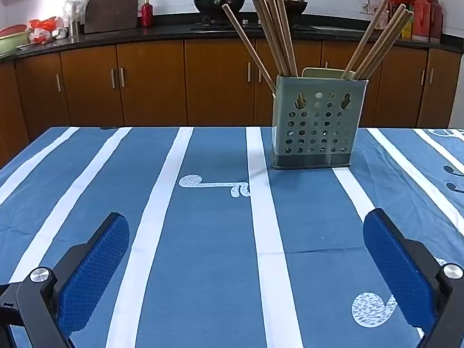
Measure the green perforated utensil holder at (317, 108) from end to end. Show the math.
True size: about 15.3 cm
Edge pixels: (316, 167), (321, 69)
Size in the image = sqrt((321 - 316)^2 + (167 - 69)^2) = 98 px
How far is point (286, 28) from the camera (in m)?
0.317
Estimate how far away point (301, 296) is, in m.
0.217
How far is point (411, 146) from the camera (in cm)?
50.3
